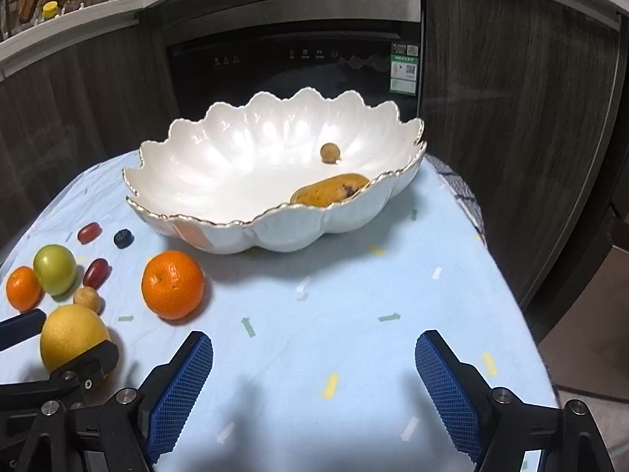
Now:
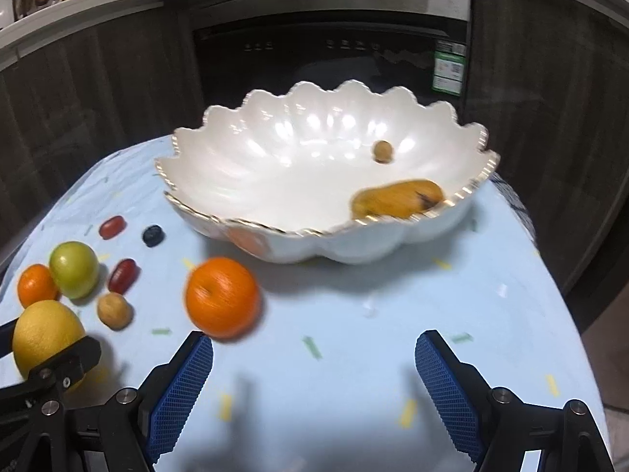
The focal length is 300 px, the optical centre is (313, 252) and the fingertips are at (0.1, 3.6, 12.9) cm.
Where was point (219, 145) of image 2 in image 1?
[182, 155]
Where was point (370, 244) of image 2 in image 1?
[287, 231]
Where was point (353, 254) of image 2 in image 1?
[277, 241]
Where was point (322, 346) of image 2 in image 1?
[257, 326]
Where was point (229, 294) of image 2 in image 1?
[176, 281]
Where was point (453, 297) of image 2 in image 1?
[386, 281]
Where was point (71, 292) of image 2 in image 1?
[52, 289]
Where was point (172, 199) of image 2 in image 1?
[131, 203]
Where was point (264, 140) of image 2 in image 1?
[224, 149]
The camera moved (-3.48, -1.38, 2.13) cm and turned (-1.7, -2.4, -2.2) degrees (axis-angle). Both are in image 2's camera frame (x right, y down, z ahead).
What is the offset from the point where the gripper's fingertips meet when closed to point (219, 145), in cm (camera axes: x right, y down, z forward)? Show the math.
Same point in image 1: (182, 155)
Lens distortion: too large to triangulate
Depth by eye ≈ 29.0 cm
Right of the camera ≈ -9.9 cm
Down from the camera ≈ -11.3 cm
From the fingertips = (right, down, depth) - fingertips = (-9.9, -11.3, 29.0) - (0.1, 3.6, 12.9) = (-10.0, -14.9, 16.1) cm
Is that point where the fingertips would close? no
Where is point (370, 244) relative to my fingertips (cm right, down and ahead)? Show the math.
Same point in image 1: (287, 231)
Lens distortion: small
With the camera's turn undone = (287, 231) rotated by (1.7, 2.4, 2.2) degrees = (301, 221)
Parallax in x = 301 - 370 = -69 px
Pixels from centre = 301 - 313 = -12 px
Depth = (focal length * move right - pixels from centre * move ahead) / parallax = (300 * (-3.48) - (-12) * 2.13) / (-69) = (-1044 - (-25.56)) / (-69) = -1018.44 / (-69) = 14.8 cm
Right of the camera = (x - centre x) * depth / focal length = (370 - 313) * 14.8 / 300 = 2.8 cm
Down from the camera = (y - centre y) * depth / focal length = (244 - 252) * 14.8 / 300 = -0.4 cm
From the fingertips = (right, down, depth) - fingertips = (2.8, -0.4, 14.8) - (0.1, 3.6, 12.9) = (2.7, -4.0, 1.9) cm
Is that point where the fingertips would close? no
